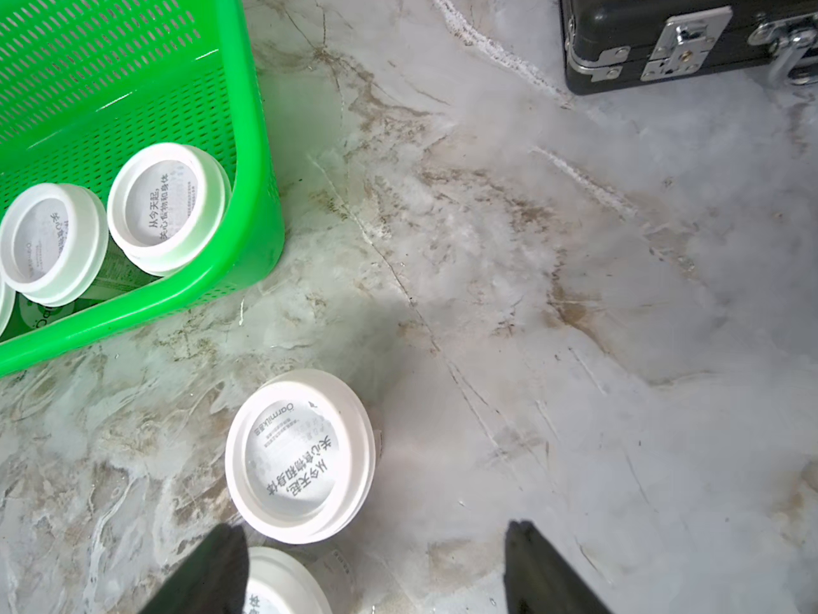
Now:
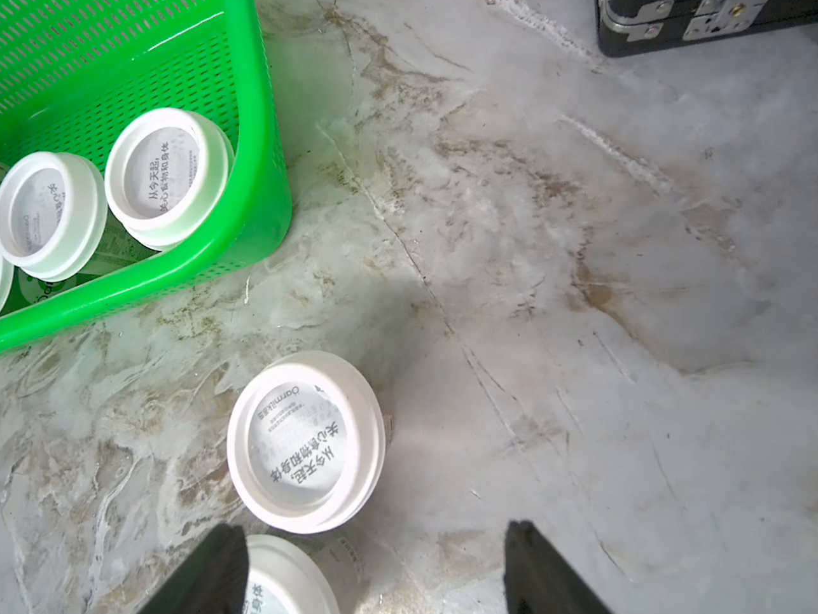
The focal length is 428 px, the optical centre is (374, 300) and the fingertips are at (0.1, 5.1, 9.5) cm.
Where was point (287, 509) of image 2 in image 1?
[282, 521]
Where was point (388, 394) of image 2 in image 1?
[378, 410]
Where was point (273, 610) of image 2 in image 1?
out of view
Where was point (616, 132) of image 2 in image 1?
[584, 162]
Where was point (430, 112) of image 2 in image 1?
[414, 143]
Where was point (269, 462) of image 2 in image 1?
[265, 476]
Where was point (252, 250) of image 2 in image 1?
[248, 274]
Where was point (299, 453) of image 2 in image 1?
[294, 467]
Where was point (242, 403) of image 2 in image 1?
[239, 420]
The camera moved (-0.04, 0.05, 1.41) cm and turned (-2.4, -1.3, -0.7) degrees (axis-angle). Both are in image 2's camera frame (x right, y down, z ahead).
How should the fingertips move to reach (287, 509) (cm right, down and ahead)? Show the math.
In image 1: (282, 521)
Lens distortion: small, but non-square pixels can throw off triangulation
Depth by eye ~ 18.0 cm
Right of the camera ~ -3.7 cm
Down from the camera ~ 8.2 cm
Offset = (right, down, depth) - fingertips = (-3.7, 8.2, 18.0) - (0.1, 5.1, 9.5) = (-3.8, 3.1, 8.5) cm
If I closed now, would that point be between the fingertips? no
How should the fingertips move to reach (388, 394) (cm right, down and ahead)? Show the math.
In image 1: (378, 410)
Lens distortion: small
With the camera's turn undone = (378, 410) rotated by (2.4, 1.3, 0.7) degrees = (386, 391)
Shift in y = 391 - 394 = -3 px, too small to triangulate
Depth by eye ~ 25.1 cm
Right of the camera ~ 0.8 cm
Down from the camera ~ 5.2 cm
Offset = (right, down, depth) - fingertips = (0.8, 5.2, 25.1) - (0.1, 5.1, 9.5) = (0.7, 0.1, 15.6) cm
If I closed now, would that point be between the fingertips? no
